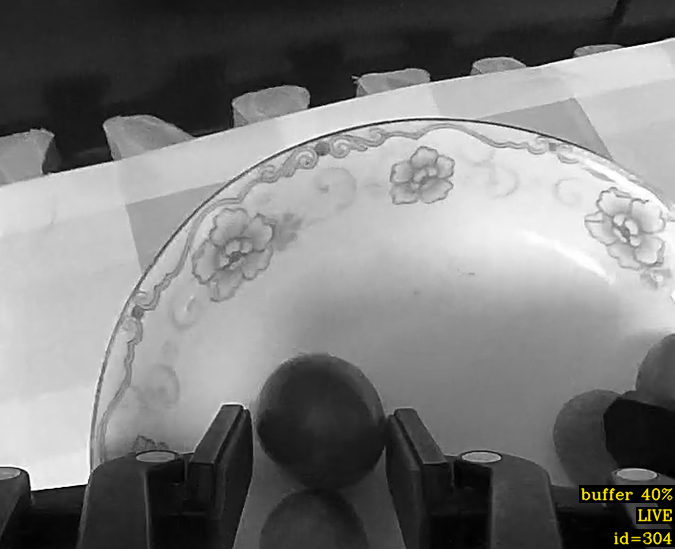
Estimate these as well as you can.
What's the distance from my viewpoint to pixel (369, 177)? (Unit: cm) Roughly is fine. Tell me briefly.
Roughly 21 centimeters from the viewpoint.
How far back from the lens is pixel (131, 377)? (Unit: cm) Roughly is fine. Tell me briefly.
Close to 16 centimeters.
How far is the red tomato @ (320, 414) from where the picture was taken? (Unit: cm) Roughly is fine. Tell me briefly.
That's 14 centimeters.
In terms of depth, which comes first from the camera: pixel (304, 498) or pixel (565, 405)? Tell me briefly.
Pixel (304, 498) is closer.
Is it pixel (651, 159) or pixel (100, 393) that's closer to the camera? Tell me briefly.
Pixel (100, 393) is nearer the lens.
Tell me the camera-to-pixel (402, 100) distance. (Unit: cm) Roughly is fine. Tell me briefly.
Approximately 25 centimeters.
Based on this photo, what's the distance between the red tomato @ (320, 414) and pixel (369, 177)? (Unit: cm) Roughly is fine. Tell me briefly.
About 8 centimeters.
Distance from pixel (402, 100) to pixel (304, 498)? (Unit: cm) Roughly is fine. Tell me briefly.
About 15 centimeters apart.
